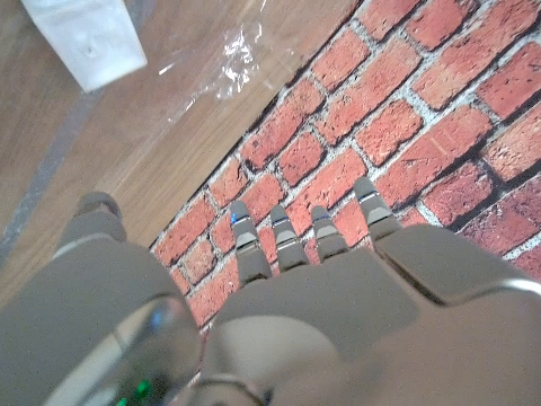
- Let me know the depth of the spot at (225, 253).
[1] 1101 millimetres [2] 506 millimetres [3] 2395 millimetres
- 2
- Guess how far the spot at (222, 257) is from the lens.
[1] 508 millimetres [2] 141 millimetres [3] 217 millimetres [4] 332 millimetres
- 1
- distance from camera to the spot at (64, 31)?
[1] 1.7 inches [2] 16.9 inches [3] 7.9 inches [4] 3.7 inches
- 3
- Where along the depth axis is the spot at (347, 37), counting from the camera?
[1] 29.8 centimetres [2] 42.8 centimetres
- 2
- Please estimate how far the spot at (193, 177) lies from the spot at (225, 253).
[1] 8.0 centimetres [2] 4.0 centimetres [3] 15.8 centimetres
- 3
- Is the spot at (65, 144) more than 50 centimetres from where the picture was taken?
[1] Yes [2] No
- 2
